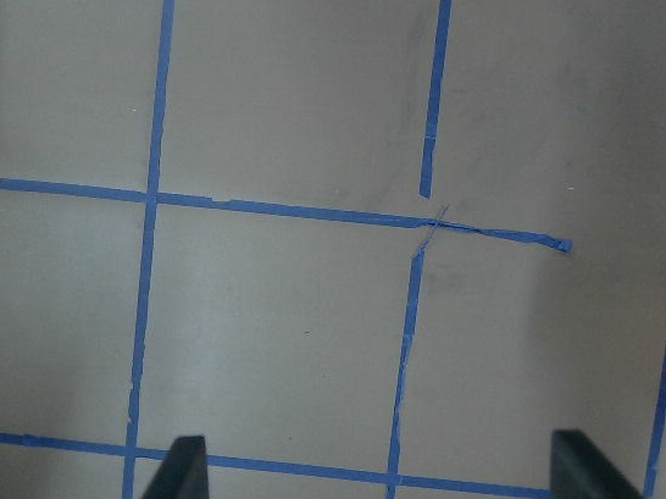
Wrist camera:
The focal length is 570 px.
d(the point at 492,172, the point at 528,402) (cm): 21.2
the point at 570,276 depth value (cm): 51.2
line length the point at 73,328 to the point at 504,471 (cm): 41.9
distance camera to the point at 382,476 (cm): 52.8
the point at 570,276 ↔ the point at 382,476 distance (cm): 25.2
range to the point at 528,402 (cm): 52.1
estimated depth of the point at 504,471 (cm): 52.6
